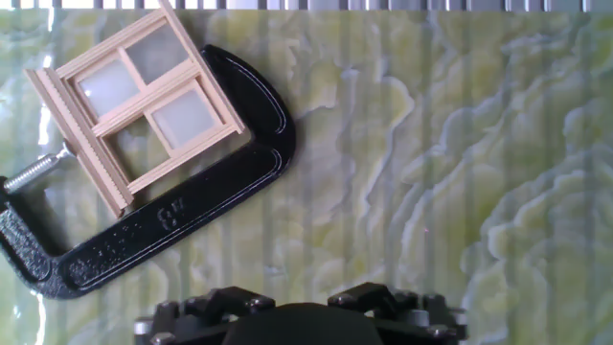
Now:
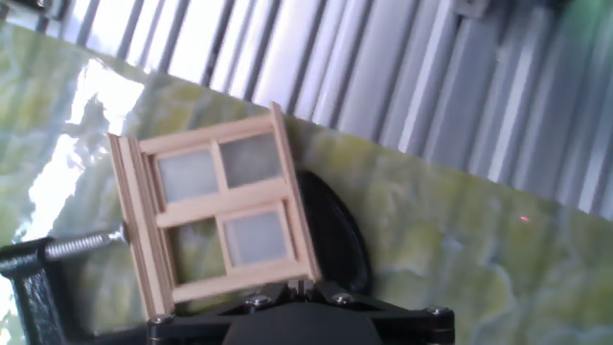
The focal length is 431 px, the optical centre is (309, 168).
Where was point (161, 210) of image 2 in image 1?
[94, 123]
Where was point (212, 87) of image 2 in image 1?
[105, 7]
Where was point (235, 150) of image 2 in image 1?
[142, 52]
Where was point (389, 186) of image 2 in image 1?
[284, 42]
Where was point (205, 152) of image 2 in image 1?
[116, 62]
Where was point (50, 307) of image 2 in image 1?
[25, 234]
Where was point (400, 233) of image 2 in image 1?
[306, 78]
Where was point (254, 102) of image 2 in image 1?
[145, 7]
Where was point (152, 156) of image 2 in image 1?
[72, 80]
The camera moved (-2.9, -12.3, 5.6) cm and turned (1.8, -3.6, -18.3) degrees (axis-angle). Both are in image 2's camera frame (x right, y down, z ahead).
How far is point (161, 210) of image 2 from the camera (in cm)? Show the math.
Same point in image 1: (94, 123)
Lens distortion: small
With the camera's turn undone = (94, 123) rotated by (-1.8, 3.6, 18.3) degrees = (149, 79)
Disparity in y = 79 - 210 = -131 px
Pixels from centre = 79 - 168 = -89 px
Depth = (focal length × move down - pixels from centre × move ahead) / disparity = (431 × (-12.3) - (-89) × 5.6) / (-131) = (-5301.3 - (-498.4)) / (-131) = -4802.9 / (-131) = 36.7 cm
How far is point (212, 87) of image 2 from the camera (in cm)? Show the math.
Same point in image 1: (105, 7)
Lens distortion: small
With the camera's turn undone = (105, 7) rotated by (-1.8, 3.6, 18.3) degrees = (195, -24)
Disparity in y = -24 - 87 = -111 px
Pixels from centre = -24 - 168 = -192 px
Depth = (focal length × move down - pixels from centre × move ahead) / disparity = (431 × (-12.3) - (-192) × 5.6) / (-111) = (-5301.3 - (-1075.2)) / (-111) = -4226.1 / (-111) = 38.1 cm
